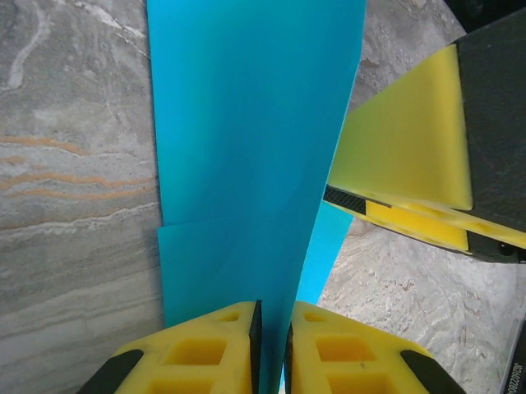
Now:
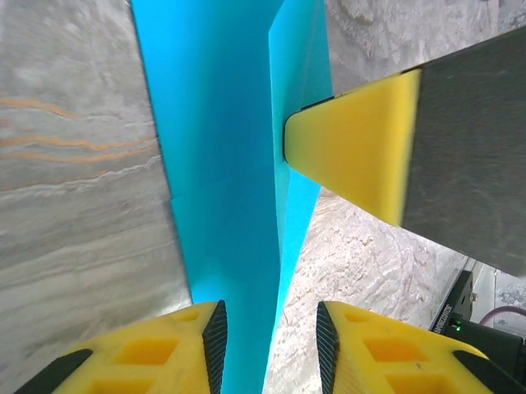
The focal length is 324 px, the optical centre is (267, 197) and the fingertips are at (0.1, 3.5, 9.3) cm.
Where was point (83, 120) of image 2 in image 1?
[97, 157]
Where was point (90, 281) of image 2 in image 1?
[100, 330]
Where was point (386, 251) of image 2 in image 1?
[431, 297]
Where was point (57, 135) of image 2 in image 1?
[70, 172]
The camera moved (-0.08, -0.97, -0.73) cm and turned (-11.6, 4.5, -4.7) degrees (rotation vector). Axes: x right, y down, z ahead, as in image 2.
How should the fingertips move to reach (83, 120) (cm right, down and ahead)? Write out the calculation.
Same point in image 1: (97, 157)
Lens distortion: small
Without the rotation = (97, 157) rotated by (11.6, -4.5, 4.7) degrees = (60, 67)
Parallax in y = 67 − 120 = -53 px
Pixels from centre = 67 − 197 = -130 px
Depth = (focal length × move down − pixels from centre × move ahead) / parallax = (324 × (-0.97) − (-130) × (-0.73)) / (-53) = (-314.28 − 94.9) / (-53) = -409.18 / (-53) = 7.7 cm
Right of the camera = (x − centre x) × depth / focal length = (83 − 267) × 7.7 / 324 = -4.4 cm
Down from the camera = (y − centre y) × depth / focal length = (120 − 197) × 7.7 / 324 = -1.8 cm
Offset = (right, down, depth) − fingertips = (-4.4, -1.8, 7.7) − (0.1, 3.5, 9.3) = (-4.5, -5.3, -1.6) cm
If I closed now, would that point be between the fingertips? no
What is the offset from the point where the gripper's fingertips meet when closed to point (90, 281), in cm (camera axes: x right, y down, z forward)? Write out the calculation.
Same point in image 1: (100, 330)
Lens distortion: small
Without the rotation = (100, 330) rotated by (11.6, -4.5, 4.7) degrees = (69, 248)
Parallax in y = 248 − 281 = -33 px
Pixels from centre = 248 − 197 = 51 px
Depth = (focal length × move down − pixels from centre × move ahead) / parallax = (324 × (-0.97) − 51 × (-0.73)) / (-33) = (-314.28 − (-37.23)) / (-33) = -277.05 / (-33) = 8.4 cm
Right of the camera = (x − centre x) × depth / focal length = (90 − 267) × 8.4 / 324 = -4.6 cm
Down from the camera = (y − centre y) × depth / focal length = (281 − 197) × 8.4 / 324 = 2.2 cm
Offset = (right, down, depth) − fingertips = (-4.6, 2.2, 8.4) − (0.1, 3.5, 9.3) = (-4.7, -1.3, -0.9) cm
If I closed now, would that point be between the fingertips? maybe
